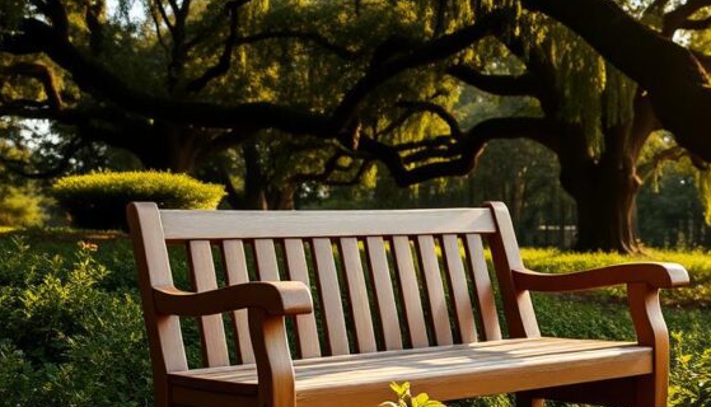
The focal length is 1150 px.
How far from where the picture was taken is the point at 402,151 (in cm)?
2189

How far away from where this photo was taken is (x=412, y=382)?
9.44 feet

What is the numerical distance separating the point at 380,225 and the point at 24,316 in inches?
66.0

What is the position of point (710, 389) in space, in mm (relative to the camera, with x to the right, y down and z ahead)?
(1255, 662, 4014)

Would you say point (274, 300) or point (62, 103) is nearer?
point (274, 300)

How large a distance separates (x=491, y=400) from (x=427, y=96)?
53.0ft

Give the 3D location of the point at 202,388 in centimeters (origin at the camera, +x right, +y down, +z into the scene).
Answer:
(-37, 45, 288)

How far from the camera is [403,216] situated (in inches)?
149

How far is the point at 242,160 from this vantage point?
36.1 m

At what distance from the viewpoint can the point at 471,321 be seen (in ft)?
12.9

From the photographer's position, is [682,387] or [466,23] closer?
[682,387]

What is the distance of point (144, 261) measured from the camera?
3015 mm

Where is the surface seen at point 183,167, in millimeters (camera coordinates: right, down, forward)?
(-3377, -725, 23153)

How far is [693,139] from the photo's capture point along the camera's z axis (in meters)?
9.91

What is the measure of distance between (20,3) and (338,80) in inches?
347

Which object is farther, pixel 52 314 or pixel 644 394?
pixel 52 314

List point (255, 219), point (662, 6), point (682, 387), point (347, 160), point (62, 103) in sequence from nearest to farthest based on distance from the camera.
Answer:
point (255, 219)
point (682, 387)
point (662, 6)
point (62, 103)
point (347, 160)

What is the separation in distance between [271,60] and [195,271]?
61.5ft

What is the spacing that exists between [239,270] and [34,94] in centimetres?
2131

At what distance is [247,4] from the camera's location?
20.3 m

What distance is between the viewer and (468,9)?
12090 millimetres

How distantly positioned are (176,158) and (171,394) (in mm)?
20339

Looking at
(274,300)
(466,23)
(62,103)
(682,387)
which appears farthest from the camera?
(62,103)
